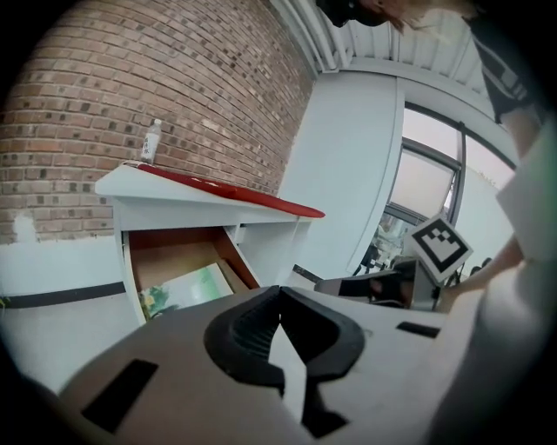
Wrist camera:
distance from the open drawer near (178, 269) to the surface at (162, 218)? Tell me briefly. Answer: Roughly 16.6 cm in a straight line.
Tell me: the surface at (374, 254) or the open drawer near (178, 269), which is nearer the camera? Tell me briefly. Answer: I'd say the open drawer near (178, 269).
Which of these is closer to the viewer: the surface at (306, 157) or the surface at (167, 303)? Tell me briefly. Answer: Should be the surface at (167, 303).
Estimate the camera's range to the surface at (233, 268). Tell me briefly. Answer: Looks like 39.4 cm.
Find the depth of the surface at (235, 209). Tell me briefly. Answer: About 37.9 cm.
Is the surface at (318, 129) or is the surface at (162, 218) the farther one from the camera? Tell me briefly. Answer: The surface at (318, 129) is further.
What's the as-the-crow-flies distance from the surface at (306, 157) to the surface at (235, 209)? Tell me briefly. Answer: My estimate is 130.1 cm.
